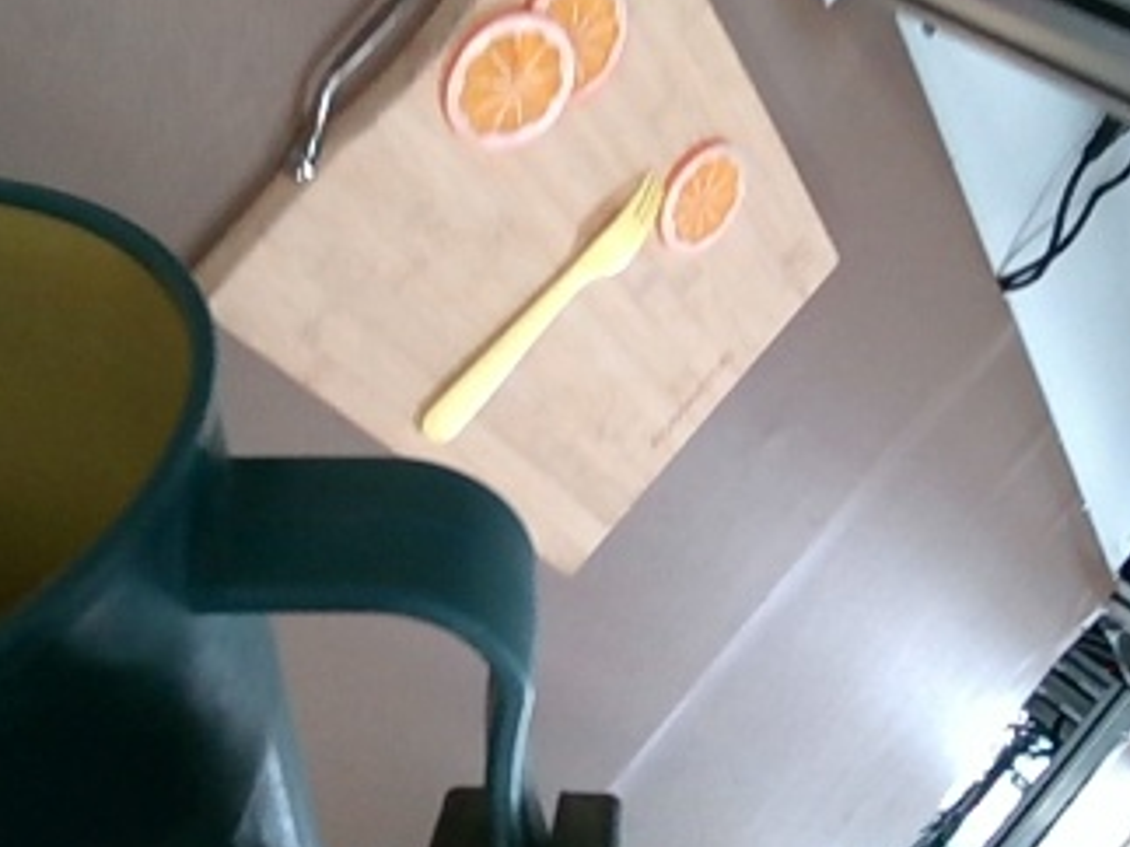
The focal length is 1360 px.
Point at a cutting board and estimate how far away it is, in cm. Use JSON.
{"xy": [365, 278], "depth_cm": 54.0}
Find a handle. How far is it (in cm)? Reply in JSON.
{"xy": [379, 26], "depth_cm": 49.0}
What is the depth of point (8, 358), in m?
0.149
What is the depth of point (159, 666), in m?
0.112
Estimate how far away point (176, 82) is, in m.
0.458
